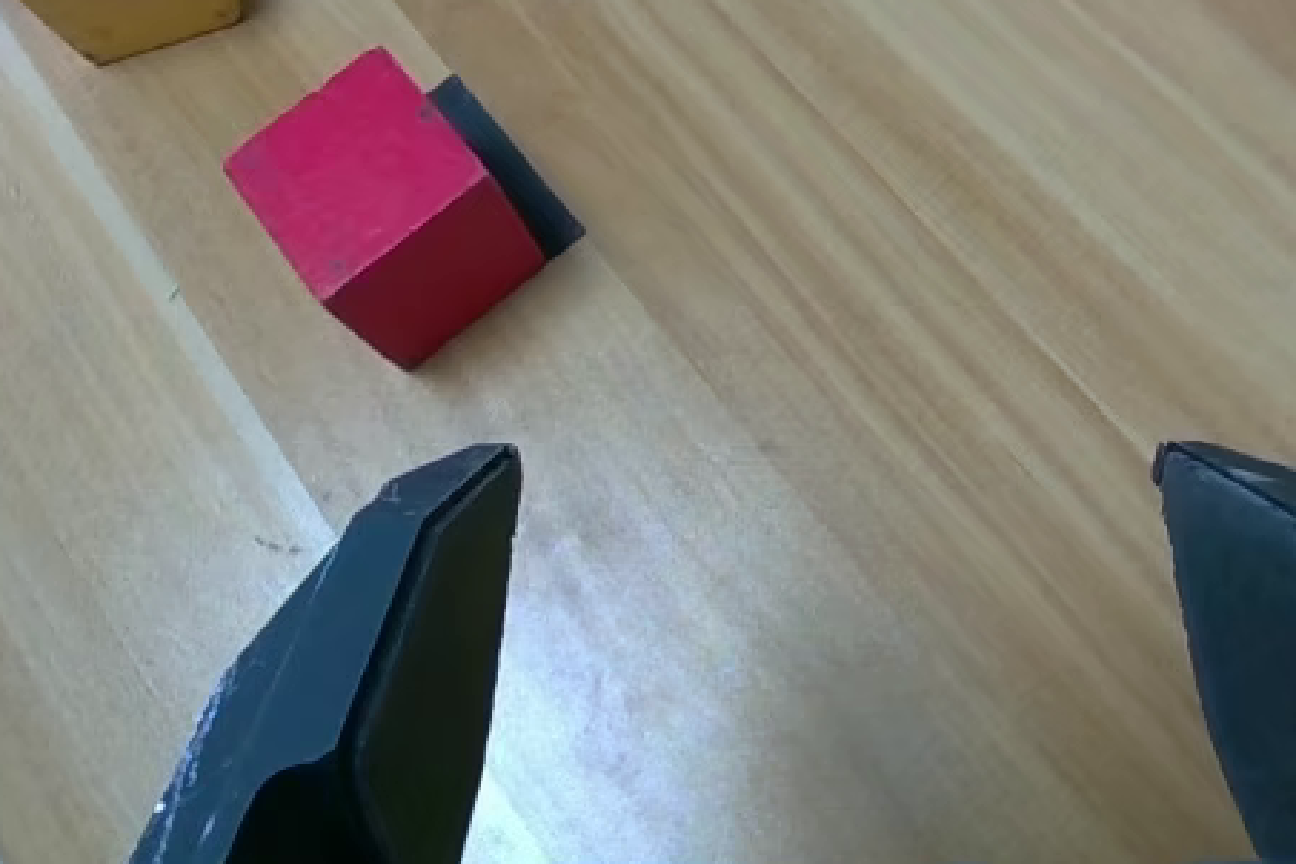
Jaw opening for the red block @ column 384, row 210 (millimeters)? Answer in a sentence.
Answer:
A grasp on the red block @ column 384, row 210 requires a jaw opening of about 54 mm.
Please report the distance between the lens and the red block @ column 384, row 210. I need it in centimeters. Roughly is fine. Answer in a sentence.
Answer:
The red block @ column 384, row 210 lies at roughly 21 cm from the camera.
